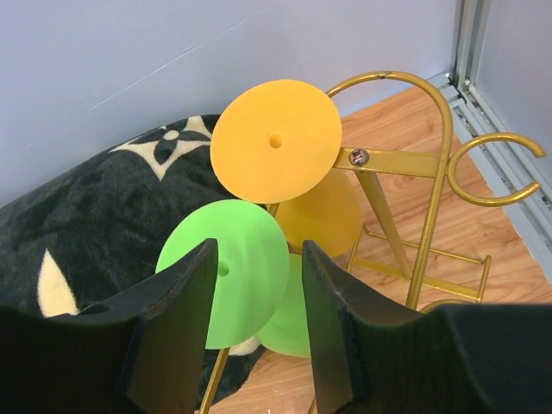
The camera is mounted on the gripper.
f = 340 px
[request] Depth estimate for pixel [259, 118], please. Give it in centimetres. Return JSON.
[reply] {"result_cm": 19.2}
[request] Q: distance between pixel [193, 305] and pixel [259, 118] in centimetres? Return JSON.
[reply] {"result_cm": 12.1}
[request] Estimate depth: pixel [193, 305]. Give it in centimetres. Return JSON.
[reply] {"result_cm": 10.3}
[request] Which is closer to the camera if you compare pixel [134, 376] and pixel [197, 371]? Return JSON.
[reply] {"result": "pixel [134, 376]"}
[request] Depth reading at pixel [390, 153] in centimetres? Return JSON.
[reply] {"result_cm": 16.2}
